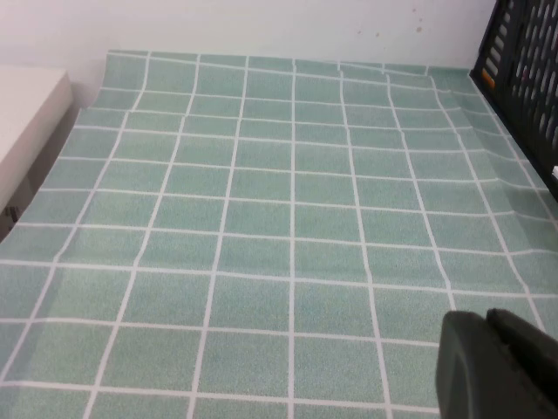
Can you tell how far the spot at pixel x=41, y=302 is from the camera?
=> About 13.5 inches
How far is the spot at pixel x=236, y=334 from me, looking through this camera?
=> About 13.0 inches
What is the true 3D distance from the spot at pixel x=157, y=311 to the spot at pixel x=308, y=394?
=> About 4.3 inches
